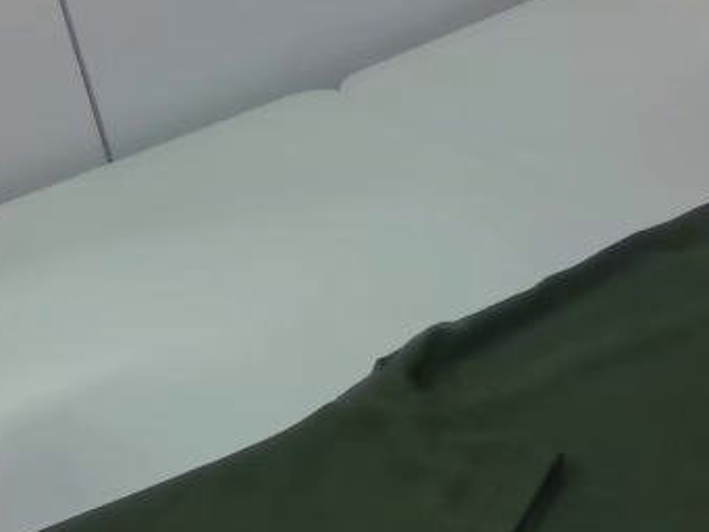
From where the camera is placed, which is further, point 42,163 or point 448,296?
point 42,163

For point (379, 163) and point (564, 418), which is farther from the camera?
point (379, 163)

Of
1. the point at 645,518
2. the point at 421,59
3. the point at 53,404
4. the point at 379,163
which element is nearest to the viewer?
the point at 645,518

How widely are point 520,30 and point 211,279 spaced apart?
1.137 feet

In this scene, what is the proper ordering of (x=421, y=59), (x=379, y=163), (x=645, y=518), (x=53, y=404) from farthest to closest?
(x=421, y=59) → (x=379, y=163) → (x=53, y=404) → (x=645, y=518)

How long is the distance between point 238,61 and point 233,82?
14 millimetres

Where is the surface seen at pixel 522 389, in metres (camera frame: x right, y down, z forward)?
(0.066, 0.049, 0.503)

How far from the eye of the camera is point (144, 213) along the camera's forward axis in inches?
29.13

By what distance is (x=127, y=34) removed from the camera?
0.816 m

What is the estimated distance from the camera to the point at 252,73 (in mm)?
869

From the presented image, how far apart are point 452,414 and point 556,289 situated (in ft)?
0.326

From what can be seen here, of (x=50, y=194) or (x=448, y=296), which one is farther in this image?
(x=50, y=194)

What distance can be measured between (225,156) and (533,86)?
0.635 ft

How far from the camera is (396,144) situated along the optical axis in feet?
2.485

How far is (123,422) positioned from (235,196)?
0.226 metres

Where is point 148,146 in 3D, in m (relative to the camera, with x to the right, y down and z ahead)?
(-0.140, -0.081, 0.854)

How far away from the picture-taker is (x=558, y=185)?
66.3cm

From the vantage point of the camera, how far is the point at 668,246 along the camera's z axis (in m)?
0.582

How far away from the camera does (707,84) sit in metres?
0.740

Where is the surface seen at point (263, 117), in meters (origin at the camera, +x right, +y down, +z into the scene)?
(-0.061, -0.099, 0.843)

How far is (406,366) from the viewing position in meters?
0.522

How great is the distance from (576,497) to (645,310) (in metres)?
0.123

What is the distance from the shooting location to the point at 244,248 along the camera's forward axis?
2.208ft
